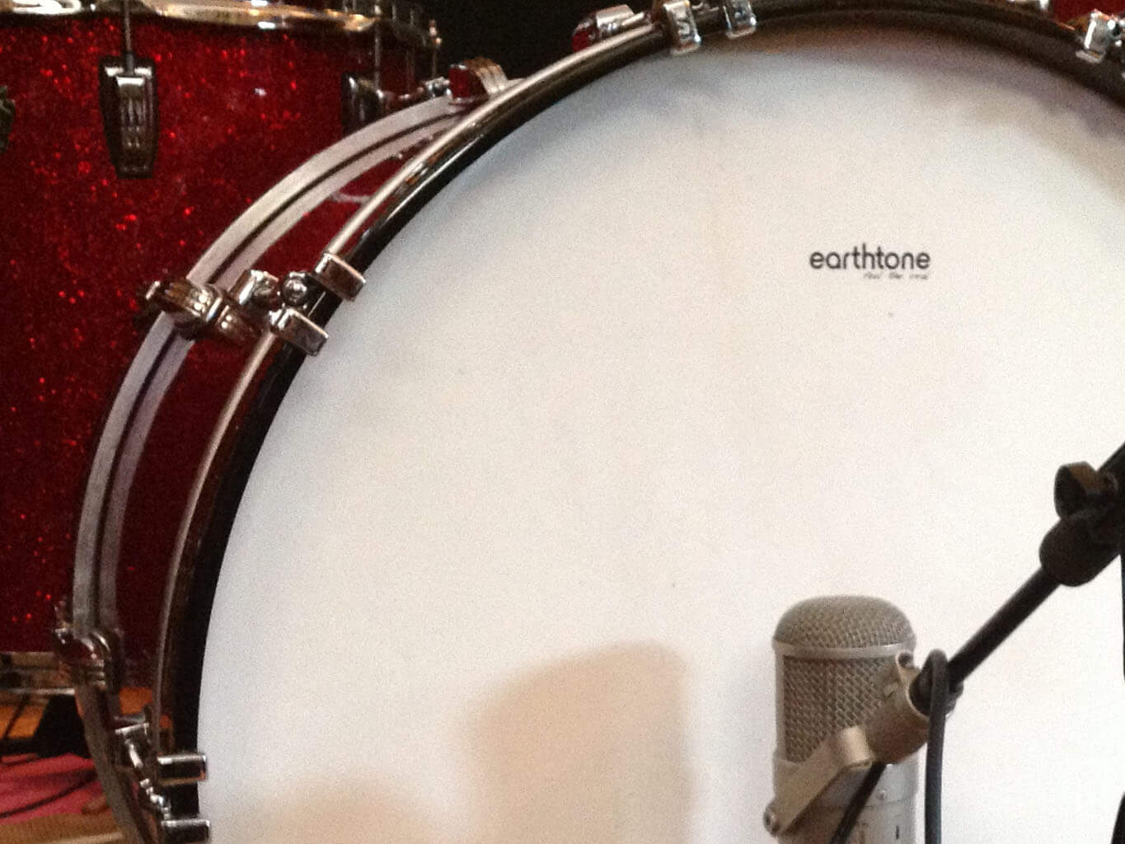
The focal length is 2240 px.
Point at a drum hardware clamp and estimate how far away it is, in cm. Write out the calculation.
Location: (254, 302)
Opposite edges: (142, 312), (362, 293)
Apparent size = sqrt((362 - 142)^2 + (312 - 293)^2) = 221 px
Real size: about 8.8 cm
Depth = focal length * real size / apparent size = 2240 * 8.8 / 221 = 89.2 cm
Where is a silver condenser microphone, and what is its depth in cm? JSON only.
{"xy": [827, 726], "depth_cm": 95.6}
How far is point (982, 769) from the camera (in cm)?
106.1
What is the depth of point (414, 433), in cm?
94.2
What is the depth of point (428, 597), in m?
0.961
